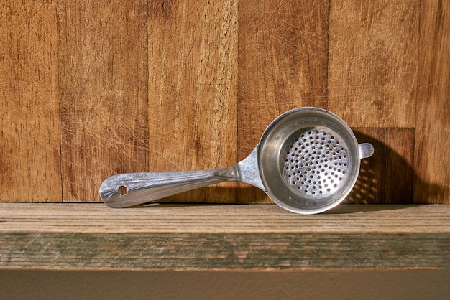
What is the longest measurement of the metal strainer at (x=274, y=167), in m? The real-world length of the metal strainer at (x=274, y=167) comes to approximately 0.180 metres.
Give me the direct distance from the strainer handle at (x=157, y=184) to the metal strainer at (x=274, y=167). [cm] The straight-line distance between the strainer handle at (x=157, y=184) and the metal strainer at (x=274, y=167) is 7.8 centimetres.
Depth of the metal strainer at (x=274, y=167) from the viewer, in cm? The metal strainer at (x=274, y=167) appears at a camera distance of 40.7 centimetres.
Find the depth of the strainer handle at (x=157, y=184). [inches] From where the picture was taken, the strainer handle at (x=157, y=184) is about 15.5 inches away.
